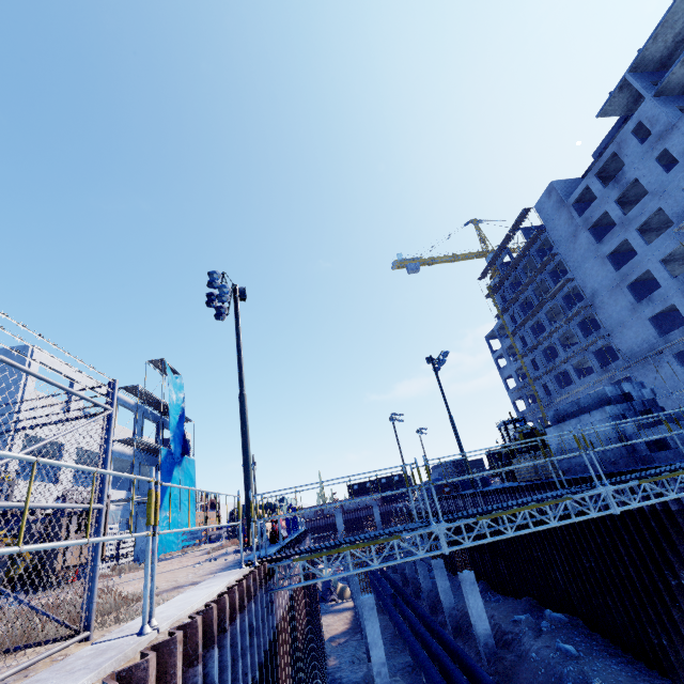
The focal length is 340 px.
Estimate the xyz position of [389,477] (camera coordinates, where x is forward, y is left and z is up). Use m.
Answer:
(74.44, -10.35, -29.43)

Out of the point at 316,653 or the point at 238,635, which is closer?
the point at 238,635

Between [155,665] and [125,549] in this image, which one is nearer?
[155,665]

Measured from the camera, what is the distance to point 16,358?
18250 mm

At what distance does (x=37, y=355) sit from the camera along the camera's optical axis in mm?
18859

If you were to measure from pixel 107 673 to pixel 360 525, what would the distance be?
71.5 metres

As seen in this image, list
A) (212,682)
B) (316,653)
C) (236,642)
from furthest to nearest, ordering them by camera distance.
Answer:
(316,653) → (236,642) → (212,682)

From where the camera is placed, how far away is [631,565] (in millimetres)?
12258

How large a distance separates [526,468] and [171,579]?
60.4 ft

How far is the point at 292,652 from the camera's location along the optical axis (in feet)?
28.1

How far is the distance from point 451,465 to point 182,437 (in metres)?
24.4

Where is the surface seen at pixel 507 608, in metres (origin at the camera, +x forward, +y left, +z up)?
(19.28, -9.31, -15.03)

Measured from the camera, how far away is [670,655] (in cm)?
1126

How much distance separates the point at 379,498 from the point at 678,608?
63.9 meters

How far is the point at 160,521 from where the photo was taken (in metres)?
26.1

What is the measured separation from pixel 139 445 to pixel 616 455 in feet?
91.6

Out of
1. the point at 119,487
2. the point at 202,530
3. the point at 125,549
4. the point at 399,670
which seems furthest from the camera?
the point at 119,487

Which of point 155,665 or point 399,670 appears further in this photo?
point 399,670

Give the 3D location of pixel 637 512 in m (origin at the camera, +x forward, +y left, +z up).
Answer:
(11.67, -10.09, -5.82)

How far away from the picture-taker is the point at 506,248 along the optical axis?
5409 centimetres

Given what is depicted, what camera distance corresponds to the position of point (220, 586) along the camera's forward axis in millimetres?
4996

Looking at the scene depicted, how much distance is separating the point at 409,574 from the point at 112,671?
32.8m

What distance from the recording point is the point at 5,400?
1723 cm
